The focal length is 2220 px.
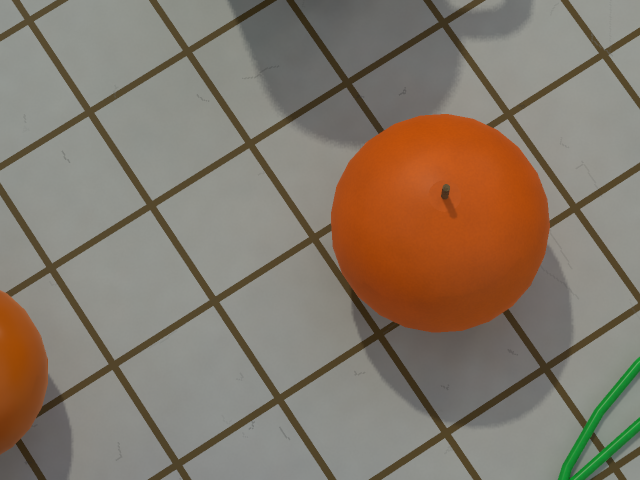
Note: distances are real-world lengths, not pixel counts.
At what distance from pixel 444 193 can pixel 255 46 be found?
0.422ft

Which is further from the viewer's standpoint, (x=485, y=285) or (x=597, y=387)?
(x=597, y=387)

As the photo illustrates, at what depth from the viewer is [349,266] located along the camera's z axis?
0.761 m

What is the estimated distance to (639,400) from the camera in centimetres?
79.5

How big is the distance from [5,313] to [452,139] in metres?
0.163

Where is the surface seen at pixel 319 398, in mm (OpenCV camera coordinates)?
(0, 57, 796)

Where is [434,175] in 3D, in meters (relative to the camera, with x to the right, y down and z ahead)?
(0.038, -0.022, 0.744)

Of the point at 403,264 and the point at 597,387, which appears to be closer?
the point at 403,264

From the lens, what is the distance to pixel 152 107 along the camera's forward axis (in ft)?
2.702

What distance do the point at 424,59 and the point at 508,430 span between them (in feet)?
0.468

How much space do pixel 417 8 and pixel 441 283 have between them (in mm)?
135

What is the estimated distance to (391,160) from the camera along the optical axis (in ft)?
2.462

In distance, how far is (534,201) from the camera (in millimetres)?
755

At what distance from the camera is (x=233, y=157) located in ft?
2.685

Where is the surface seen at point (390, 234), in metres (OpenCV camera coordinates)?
(0.024, -0.002, 0.744)

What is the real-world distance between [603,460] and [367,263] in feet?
0.377

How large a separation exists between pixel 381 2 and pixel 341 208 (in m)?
0.109

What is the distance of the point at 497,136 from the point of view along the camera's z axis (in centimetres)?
76.2

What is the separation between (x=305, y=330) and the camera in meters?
0.802

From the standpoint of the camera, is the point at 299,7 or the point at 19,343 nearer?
the point at 19,343

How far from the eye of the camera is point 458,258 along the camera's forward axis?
741 mm
